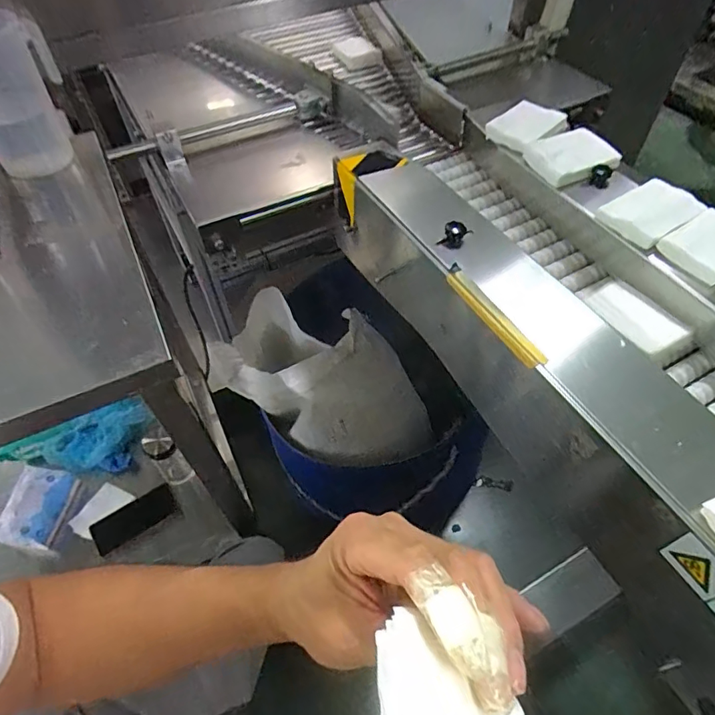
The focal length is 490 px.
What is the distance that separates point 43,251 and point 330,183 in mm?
381

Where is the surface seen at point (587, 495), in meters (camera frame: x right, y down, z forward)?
(0.524, 0.314, 1.122)

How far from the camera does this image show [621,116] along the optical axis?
1322 mm

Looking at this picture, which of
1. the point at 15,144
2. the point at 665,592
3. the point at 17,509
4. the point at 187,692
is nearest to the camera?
the point at 187,692

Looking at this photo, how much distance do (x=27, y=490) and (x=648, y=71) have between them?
168.3 cm

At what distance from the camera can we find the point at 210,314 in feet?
4.107

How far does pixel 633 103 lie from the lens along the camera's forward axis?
130.9cm

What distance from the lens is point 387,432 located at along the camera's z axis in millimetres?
918

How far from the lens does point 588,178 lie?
628mm

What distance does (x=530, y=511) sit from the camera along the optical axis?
1186 millimetres

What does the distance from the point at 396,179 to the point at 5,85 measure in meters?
0.476

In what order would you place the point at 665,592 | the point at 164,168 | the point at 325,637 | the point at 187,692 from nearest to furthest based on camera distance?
the point at 325,637
the point at 187,692
the point at 164,168
the point at 665,592

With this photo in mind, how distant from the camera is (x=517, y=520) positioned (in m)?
1.203

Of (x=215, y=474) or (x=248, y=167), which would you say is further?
(x=215, y=474)

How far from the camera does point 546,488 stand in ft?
3.814

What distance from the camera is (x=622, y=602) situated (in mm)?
1052

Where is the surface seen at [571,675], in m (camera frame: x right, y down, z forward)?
(0.462, 0.687, 1.063)

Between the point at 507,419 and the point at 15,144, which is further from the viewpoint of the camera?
the point at 507,419

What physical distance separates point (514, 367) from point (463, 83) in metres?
0.588

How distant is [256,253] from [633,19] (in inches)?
38.31

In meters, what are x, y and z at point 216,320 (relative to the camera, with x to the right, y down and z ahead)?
(-0.363, -0.096, 1.271)

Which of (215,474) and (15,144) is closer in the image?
(15,144)
